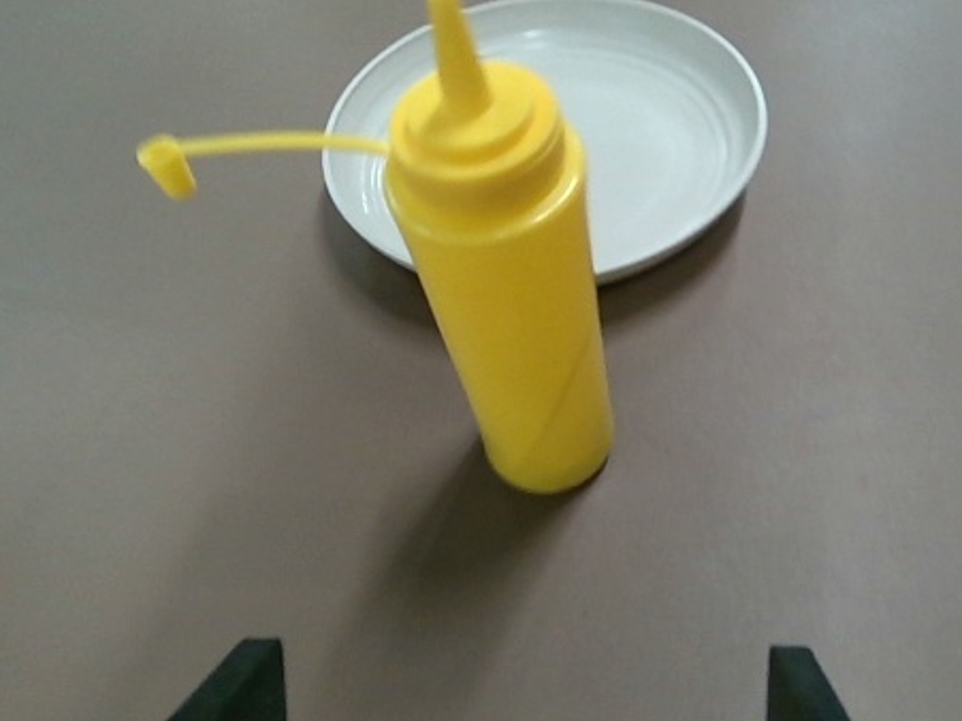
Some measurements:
Compute the distance along the gripper's forward axis from the finger tips to the yellow bottle at (x=485, y=156).
1) 5 mm
2) 20 mm
3) 39 mm
4) 10 mm
2
In the wrist-mounted camera's picture, how far above or below the tool's aim does the yellow bottle at (x=485, y=156) appear?
1) up by 101 mm
2) down by 101 mm
1
The gripper must shift which way to line up with the yellow bottle at (x=485, y=156), left or right?
1) right
2) left
2
